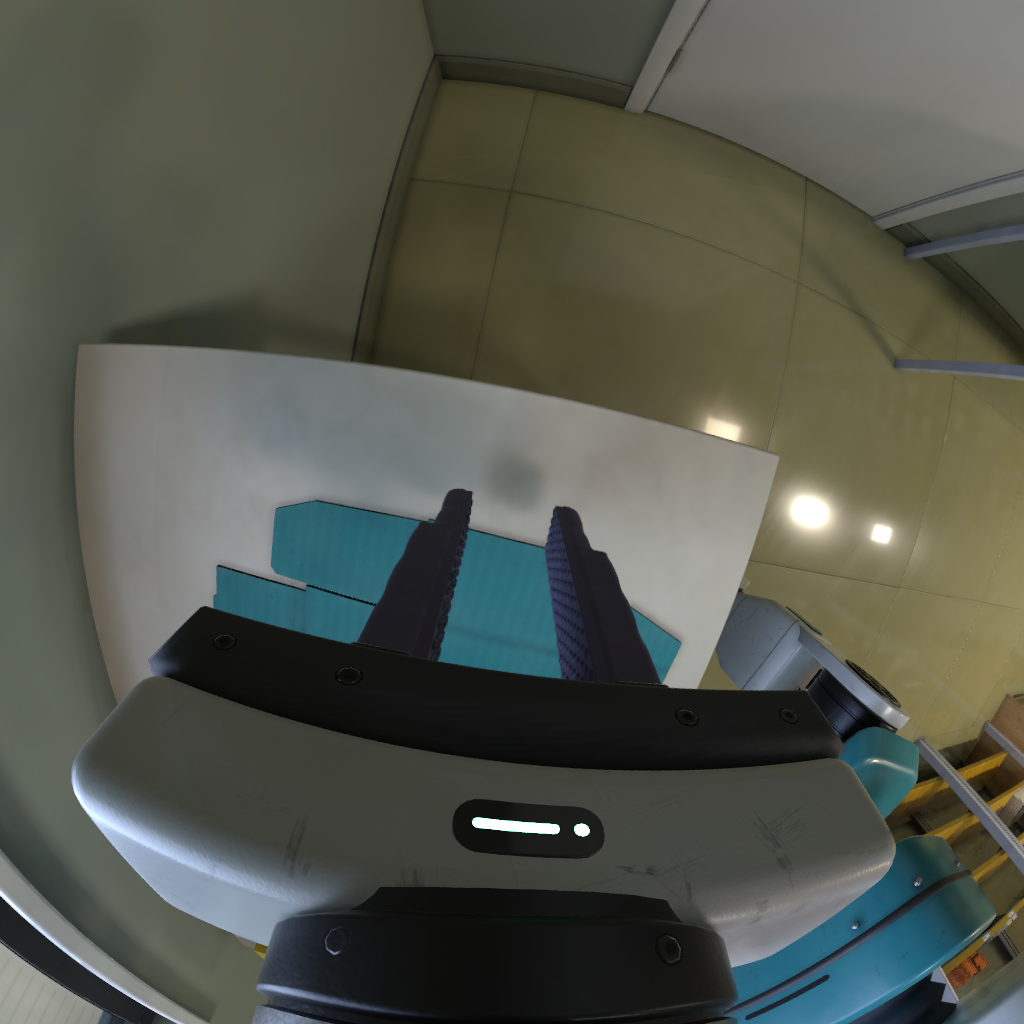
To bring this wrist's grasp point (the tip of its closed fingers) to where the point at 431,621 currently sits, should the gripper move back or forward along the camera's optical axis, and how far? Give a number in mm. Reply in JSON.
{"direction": "back", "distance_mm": 102}

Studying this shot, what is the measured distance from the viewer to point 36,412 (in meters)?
0.202

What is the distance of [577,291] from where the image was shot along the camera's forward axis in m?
0.987

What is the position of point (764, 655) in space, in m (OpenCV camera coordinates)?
(0.325, 0.185, 0.504)

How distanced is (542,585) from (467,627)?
0.052 metres

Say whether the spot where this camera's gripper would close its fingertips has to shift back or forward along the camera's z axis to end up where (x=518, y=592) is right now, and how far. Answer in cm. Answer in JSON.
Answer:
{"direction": "forward", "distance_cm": 4.9}

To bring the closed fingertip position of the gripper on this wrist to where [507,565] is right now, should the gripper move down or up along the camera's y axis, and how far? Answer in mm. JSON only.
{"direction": "down", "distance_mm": 25}

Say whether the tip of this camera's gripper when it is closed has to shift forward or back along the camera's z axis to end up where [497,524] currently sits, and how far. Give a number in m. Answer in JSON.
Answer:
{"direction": "forward", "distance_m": 0.041}

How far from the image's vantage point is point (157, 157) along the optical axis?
0.226 m

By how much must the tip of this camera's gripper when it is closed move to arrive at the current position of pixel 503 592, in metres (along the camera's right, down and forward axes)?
(-0.004, 0.041, 0.049)

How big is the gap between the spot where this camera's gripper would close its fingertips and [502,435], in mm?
53

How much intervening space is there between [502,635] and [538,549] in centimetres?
5.9

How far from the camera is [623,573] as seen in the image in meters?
0.259

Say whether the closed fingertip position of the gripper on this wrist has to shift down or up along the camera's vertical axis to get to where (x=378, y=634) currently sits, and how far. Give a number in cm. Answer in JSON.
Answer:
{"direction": "down", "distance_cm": 2.3}

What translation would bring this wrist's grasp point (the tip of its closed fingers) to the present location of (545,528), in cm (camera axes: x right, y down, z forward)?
(1.9, 0.4, 4.2)

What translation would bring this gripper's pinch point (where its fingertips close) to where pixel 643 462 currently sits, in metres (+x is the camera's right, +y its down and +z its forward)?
(0.073, -0.032, 0.033)

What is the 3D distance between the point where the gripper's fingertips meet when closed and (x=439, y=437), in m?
0.064

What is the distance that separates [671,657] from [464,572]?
0.474 feet

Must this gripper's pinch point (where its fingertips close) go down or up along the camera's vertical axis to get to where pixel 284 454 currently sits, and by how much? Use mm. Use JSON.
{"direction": "up", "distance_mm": 37}

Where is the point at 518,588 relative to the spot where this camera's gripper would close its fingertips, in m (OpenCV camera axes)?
(0.005, 0.039, 0.048)
